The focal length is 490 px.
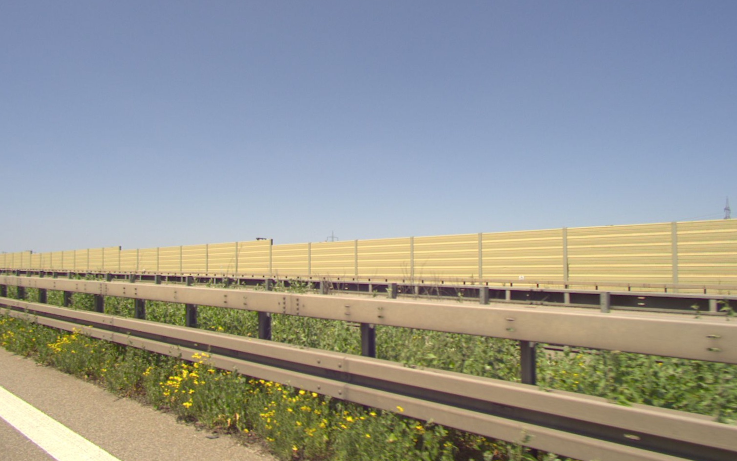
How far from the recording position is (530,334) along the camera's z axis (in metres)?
2.84

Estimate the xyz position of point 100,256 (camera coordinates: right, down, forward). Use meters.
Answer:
(-36.31, 3.51, 64.64)

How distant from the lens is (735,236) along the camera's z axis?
2212cm

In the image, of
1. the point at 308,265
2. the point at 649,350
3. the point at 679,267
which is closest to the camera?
the point at 649,350

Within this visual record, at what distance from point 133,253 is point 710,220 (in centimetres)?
5736

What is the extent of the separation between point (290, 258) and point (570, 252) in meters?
22.5

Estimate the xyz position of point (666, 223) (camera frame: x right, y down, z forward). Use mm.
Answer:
(14237, -291, 23824)

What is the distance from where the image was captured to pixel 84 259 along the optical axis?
2680 inches

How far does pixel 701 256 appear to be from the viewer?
22.9 metres

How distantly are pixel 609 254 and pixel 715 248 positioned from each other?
437 cm

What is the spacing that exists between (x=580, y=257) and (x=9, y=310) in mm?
24934

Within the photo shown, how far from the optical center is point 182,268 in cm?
5137

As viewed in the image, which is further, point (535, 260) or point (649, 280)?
point (535, 260)

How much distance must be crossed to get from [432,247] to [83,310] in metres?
25.1

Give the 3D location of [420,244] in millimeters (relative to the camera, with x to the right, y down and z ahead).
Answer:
(3461, 942, 32548)

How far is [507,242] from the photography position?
28.7 metres

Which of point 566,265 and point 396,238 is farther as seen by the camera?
point 396,238

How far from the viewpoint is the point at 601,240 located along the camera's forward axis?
25.5m

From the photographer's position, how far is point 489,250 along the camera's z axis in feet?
96.4

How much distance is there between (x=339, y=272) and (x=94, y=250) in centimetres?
4594

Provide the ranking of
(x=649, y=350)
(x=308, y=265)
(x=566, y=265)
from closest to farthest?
(x=649, y=350)
(x=566, y=265)
(x=308, y=265)

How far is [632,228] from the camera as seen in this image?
24710 millimetres
